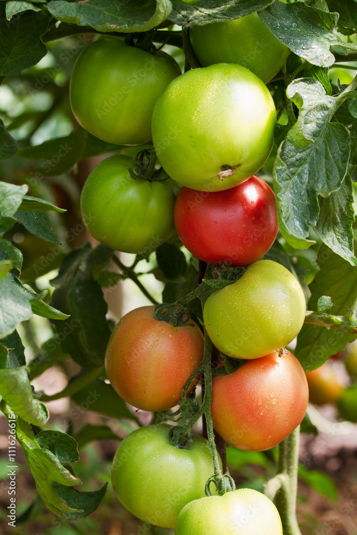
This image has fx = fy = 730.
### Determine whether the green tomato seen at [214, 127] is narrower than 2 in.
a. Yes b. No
b

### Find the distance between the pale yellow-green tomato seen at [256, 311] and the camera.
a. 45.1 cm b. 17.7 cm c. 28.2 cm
a

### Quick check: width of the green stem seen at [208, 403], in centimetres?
0.6 cm

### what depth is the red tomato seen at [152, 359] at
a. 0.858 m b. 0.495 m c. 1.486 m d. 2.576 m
b

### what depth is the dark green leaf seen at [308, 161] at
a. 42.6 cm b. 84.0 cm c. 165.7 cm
a

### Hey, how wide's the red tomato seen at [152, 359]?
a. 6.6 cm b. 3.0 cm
a

